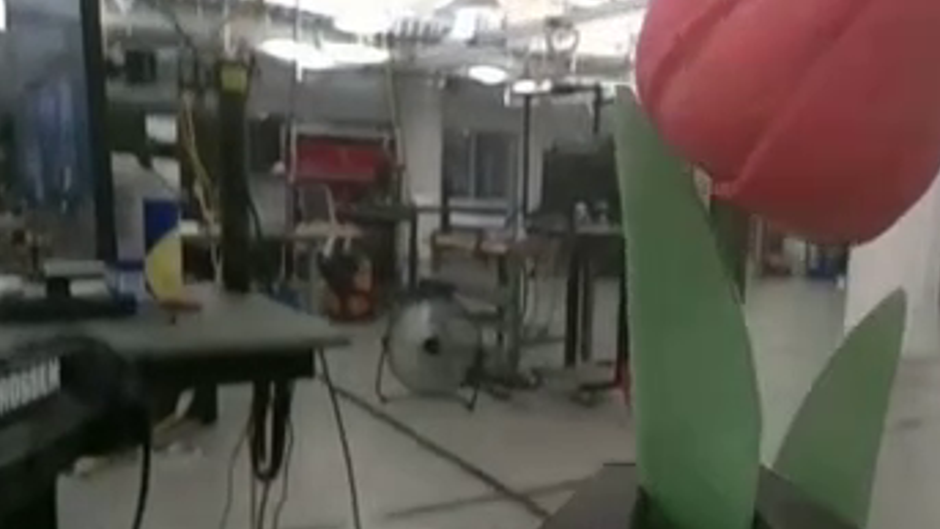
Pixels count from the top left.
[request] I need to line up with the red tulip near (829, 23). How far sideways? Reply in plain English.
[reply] The sideways correction needed to align the end effector with the red tulip near (829, 23) is 1.2 centimetres to the right.
